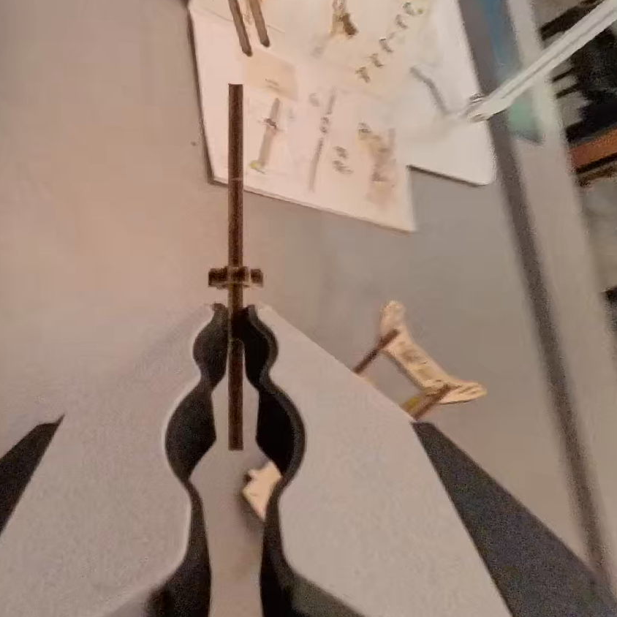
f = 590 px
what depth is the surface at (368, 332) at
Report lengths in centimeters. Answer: 33.7 cm.
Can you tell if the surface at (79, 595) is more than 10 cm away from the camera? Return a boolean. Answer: False
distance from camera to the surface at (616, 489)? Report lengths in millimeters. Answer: 550 mm.
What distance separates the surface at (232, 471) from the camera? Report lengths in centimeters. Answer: 24.0 cm.
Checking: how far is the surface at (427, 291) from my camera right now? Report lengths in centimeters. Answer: 39.5 cm.
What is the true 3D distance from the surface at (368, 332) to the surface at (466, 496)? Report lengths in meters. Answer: 0.254 m.
